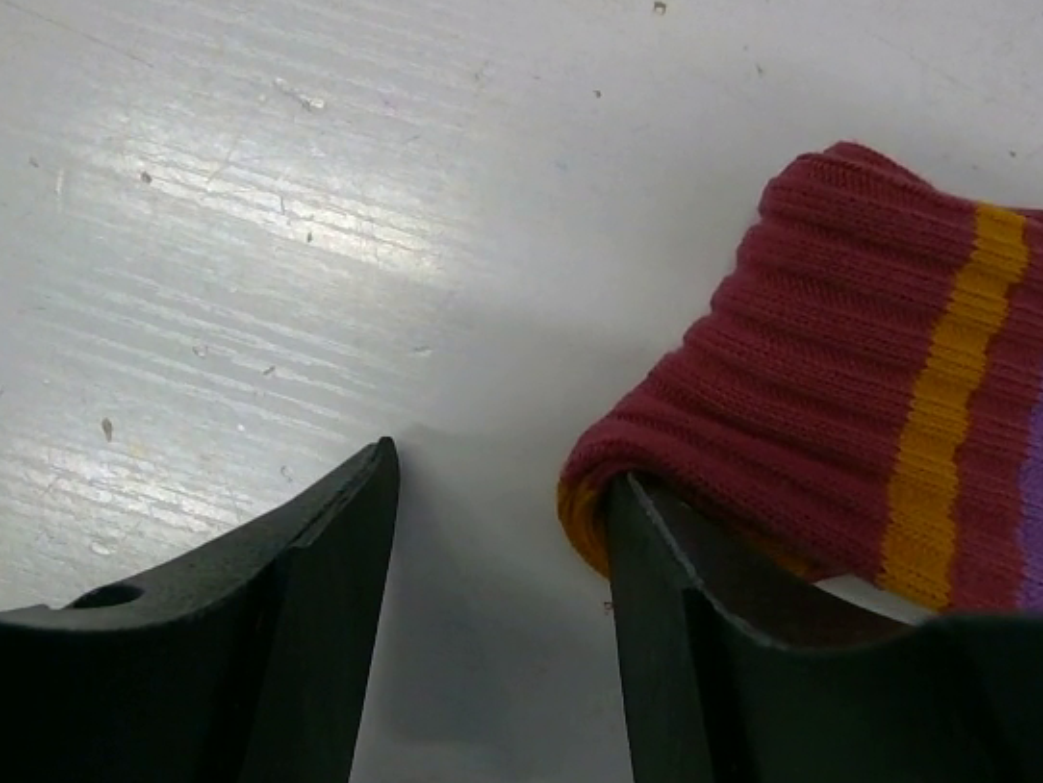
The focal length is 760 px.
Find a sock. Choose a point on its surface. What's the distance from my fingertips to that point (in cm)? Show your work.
Where the fingertips would meet: at (498, 464), depth ≈ 14.9 cm
Sock: at (905, 397), depth ≈ 13.9 cm
Ahead = object depth - fingertip depth = 13.9 - 14.9 = -1.0 cm
Right of the fingertips ≈ 7.6 cm
Down from the fingertips ≈ -1.3 cm
Total distance = √(ahead² + right² + down²) = √((-1.0)² + 7.6² + (-1.3)²) = 7.8 cm
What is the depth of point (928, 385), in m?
0.14
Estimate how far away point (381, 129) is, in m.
0.15
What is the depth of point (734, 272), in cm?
14.7
